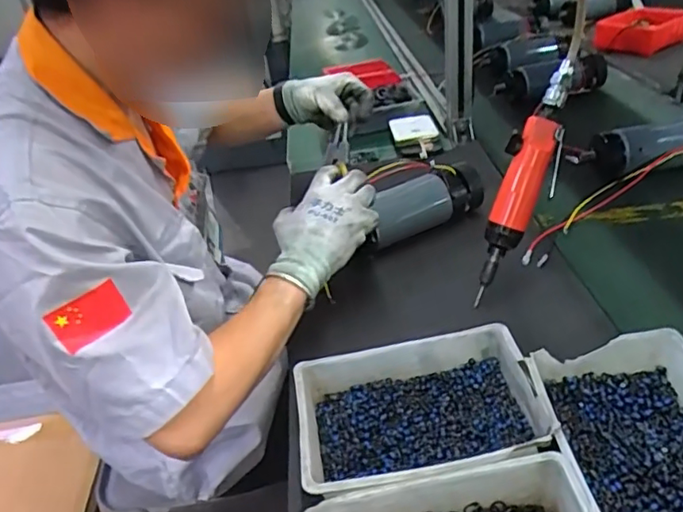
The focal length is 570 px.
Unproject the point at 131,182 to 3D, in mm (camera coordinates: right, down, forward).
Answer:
(-210, -73, 574)

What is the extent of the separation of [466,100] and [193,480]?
0.770 m

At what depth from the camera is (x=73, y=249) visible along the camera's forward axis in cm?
46.9

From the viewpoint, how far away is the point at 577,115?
1.119 meters

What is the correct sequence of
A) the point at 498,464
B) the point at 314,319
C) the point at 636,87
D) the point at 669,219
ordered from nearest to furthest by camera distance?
1. the point at 498,464
2. the point at 314,319
3. the point at 669,219
4. the point at 636,87

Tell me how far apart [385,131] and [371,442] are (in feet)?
2.614

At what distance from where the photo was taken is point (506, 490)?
429mm

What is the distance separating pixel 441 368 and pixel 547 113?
0.297m

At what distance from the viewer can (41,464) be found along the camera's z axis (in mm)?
1448

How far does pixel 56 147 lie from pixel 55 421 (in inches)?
50.63

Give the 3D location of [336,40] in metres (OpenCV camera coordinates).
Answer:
(-0.015, -0.695, 1.840)

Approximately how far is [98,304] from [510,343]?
1.234 feet

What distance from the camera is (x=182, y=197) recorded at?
0.723m

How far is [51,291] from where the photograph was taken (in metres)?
0.458

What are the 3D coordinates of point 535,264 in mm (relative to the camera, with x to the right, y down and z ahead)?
(244, 10, 708)

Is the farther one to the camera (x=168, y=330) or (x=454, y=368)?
(x=454, y=368)

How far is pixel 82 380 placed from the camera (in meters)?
0.487

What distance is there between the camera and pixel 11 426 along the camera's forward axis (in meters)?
1.595

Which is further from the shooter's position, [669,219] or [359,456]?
[669,219]

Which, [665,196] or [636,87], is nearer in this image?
[665,196]

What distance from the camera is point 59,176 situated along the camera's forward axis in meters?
0.479

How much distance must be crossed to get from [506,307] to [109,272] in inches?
17.33

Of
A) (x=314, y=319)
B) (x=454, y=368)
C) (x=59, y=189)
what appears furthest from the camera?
(x=314, y=319)
